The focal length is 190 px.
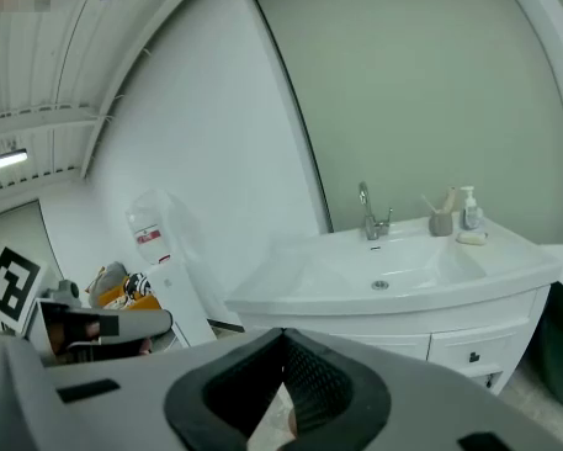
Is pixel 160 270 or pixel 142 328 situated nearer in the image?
pixel 142 328

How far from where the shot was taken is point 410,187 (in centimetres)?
81.1

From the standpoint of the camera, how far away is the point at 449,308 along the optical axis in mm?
324

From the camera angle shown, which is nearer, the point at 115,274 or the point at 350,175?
the point at 350,175

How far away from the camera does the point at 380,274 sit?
700 millimetres

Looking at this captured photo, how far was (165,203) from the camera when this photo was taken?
1.48m

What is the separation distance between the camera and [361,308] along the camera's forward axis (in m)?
0.41

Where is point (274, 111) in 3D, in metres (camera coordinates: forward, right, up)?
(0.875, -0.039, 0.579)

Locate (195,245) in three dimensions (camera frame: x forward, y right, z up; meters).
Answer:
(1.448, -0.710, -0.160)

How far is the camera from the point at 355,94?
31.77 inches

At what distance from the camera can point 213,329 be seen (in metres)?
1.68

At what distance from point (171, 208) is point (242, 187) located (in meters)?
0.79

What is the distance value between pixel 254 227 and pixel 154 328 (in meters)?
0.98

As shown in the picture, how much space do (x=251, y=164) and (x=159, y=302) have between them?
1.24 meters

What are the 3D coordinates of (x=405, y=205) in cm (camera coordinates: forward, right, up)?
(84.1, 63.1, 11.2)

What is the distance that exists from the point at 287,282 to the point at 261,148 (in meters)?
0.70

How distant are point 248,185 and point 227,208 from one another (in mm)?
232

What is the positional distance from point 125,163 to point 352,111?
7.454ft

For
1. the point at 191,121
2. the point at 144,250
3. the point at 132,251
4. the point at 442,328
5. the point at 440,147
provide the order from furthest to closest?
the point at 132,251
the point at 144,250
the point at 191,121
the point at 440,147
the point at 442,328

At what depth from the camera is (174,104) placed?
115.9cm

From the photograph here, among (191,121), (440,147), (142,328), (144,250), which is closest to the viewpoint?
(142,328)

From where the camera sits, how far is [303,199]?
3.058 ft

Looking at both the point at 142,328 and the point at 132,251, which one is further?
the point at 132,251
